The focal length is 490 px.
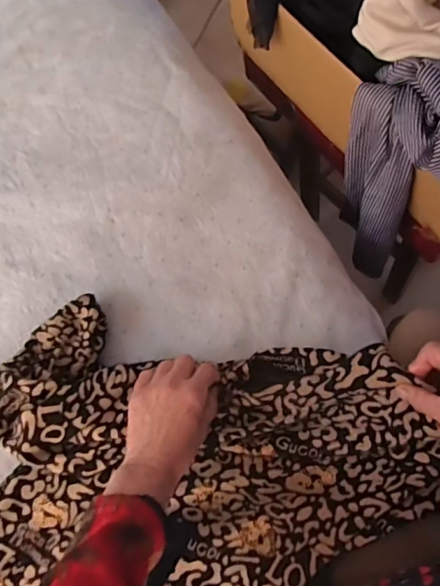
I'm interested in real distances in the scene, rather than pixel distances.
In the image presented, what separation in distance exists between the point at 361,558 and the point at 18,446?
1.111 feet

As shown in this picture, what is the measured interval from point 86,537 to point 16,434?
17.3 centimetres

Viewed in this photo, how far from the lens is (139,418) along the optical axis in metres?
0.48

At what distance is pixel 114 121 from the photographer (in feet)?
2.20

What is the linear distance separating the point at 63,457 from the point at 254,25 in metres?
0.56

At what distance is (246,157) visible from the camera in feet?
2.08

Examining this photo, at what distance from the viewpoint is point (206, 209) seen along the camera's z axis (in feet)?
2.01

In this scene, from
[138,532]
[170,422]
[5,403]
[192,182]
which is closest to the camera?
[138,532]

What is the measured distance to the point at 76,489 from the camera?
20.58 inches

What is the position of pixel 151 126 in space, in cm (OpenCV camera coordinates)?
(-8.6, -22.2, 66.0)

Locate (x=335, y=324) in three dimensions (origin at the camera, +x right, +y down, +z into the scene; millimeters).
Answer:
(140, 37, 567)

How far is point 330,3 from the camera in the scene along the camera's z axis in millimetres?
568

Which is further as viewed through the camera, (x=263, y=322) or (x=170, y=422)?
(x=263, y=322)

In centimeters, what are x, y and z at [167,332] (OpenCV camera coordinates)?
(-5.6, 4.5, 58.0)

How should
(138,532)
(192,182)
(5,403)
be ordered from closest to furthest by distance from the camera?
1. (138,532)
2. (5,403)
3. (192,182)

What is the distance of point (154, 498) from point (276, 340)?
0.22 m

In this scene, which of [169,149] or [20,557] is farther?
[169,149]

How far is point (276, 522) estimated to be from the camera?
0.48 metres

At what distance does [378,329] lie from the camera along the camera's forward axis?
60.6cm

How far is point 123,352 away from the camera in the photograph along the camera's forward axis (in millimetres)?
575

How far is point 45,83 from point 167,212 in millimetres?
270

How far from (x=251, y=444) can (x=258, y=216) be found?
269mm
